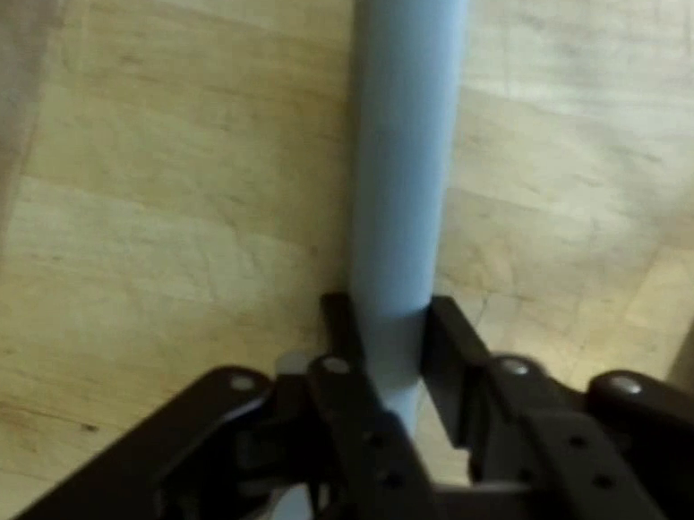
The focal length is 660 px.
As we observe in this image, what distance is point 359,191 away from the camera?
0.154m

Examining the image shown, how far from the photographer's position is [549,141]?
15.9cm

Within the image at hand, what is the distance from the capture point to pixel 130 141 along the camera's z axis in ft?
0.491

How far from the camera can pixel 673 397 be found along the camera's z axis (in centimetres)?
12.4

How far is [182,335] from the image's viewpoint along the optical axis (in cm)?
17.2

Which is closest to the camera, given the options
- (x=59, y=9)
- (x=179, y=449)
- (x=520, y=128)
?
(x=179, y=449)

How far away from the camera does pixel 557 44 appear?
0.493 feet

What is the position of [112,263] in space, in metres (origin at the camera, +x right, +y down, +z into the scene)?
(-0.060, 0.001, 0.162)

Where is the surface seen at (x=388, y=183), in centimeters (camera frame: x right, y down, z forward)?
(0.9, -1.7, 15.1)

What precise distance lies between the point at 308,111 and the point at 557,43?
0.056 metres

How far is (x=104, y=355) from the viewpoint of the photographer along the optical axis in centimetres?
17.2

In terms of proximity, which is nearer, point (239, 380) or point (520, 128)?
point (239, 380)

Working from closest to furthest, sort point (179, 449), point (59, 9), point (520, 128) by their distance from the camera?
point (179, 449)
point (59, 9)
point (520, 128)

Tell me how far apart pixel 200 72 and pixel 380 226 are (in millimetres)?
54

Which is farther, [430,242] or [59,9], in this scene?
[430,242]

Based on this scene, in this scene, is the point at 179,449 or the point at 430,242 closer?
the point at 179,449

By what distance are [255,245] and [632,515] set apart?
0.103 m

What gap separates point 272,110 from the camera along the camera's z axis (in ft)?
0.493

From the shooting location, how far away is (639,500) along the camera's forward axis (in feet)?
0.293

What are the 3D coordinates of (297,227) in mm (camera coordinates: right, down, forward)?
(-12, -8, 162)

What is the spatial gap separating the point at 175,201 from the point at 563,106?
0.303 feet

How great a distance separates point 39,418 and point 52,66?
9.9 centimetres
